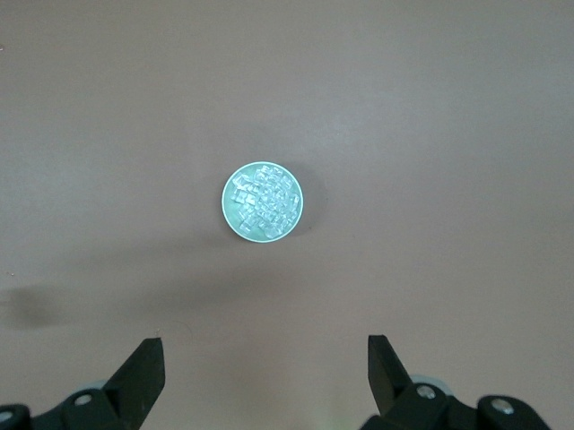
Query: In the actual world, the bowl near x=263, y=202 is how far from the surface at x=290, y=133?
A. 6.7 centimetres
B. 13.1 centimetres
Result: B. 13.1 centimetres
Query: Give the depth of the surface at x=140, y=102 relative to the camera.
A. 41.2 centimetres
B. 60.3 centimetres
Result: B. 60.3 centimetres
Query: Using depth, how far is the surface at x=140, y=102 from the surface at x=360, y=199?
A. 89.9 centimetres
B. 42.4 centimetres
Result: B. 42.4 centimetres
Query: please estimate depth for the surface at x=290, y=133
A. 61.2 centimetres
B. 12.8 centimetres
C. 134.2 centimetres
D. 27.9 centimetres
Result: A. 61.2 centimetres
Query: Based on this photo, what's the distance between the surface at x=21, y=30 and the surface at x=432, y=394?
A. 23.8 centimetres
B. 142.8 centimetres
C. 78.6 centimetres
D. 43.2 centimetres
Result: C. 78.6 centimetres
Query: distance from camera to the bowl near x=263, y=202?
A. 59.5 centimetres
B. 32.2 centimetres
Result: A. 59.5 centimetres
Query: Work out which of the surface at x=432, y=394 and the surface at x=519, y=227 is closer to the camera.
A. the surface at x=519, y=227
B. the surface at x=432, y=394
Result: B. the surface at x=432, y=394
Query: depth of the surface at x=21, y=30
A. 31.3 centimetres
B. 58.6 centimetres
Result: B. 58.6 centimetres
